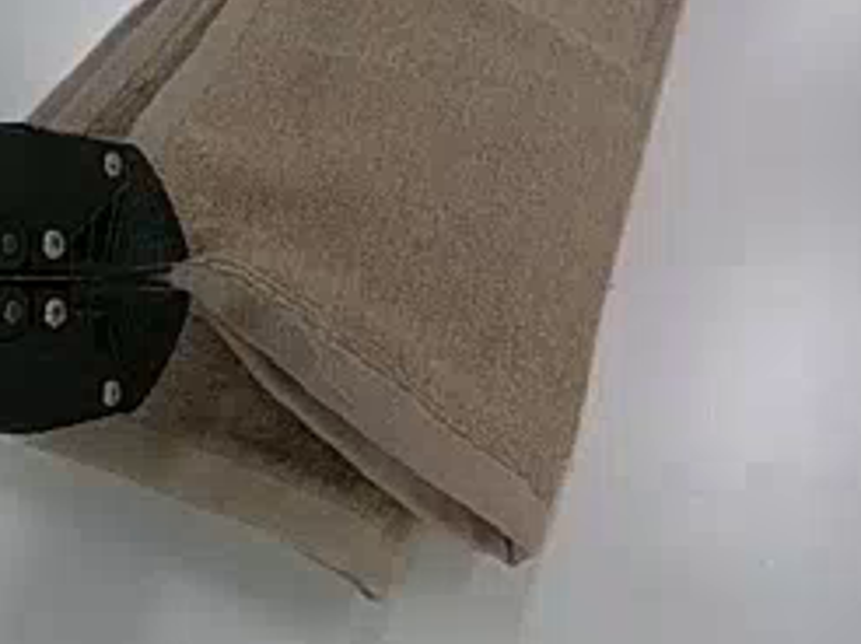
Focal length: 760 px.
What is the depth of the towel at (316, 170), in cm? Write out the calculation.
Real span ≈ 19.9 cm
Edges: (43, 104), (618, 244)
Span in the image = √((618 - 43)² + (244 - 104)²) = 592 px
Depth = focal length · real span / span in the image = 760 · 19.9 / 592 = 25.5 cm
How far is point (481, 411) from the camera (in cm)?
22.7
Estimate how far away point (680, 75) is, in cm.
35.7
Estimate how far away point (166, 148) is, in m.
0.24
